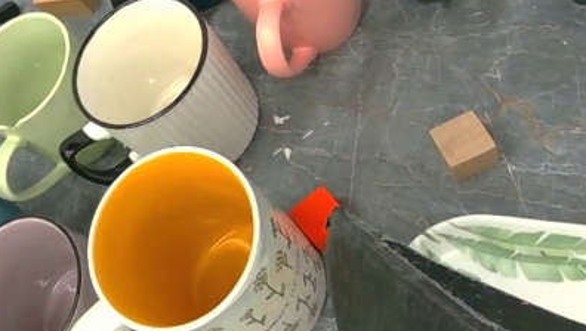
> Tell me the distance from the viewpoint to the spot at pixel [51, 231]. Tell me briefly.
Roughly 14.0in.
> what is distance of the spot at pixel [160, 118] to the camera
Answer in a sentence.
That's 13.4in.
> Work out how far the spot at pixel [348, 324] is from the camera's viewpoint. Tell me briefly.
5.3in from the camera.
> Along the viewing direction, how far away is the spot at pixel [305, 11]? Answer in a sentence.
I'd estimate 14.6in.
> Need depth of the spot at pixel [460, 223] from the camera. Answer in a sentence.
It's roughly 14.0in from the lens.
